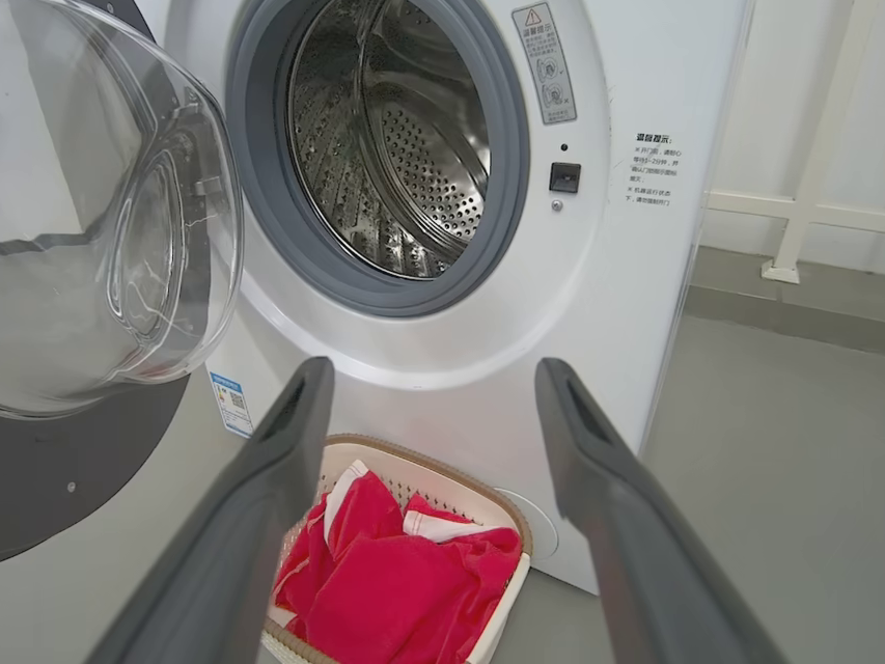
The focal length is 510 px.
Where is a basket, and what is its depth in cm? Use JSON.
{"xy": [411, 473], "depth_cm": 62.4}
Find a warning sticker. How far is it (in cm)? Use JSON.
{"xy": [535, 24], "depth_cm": 36.9}
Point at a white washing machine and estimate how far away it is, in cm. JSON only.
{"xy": [513, 200], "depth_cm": 43.7}
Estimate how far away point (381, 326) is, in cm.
58.9
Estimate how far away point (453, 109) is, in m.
0.80
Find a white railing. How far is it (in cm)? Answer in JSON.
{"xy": [798, 209], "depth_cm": 109.6}
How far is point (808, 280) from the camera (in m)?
1.17
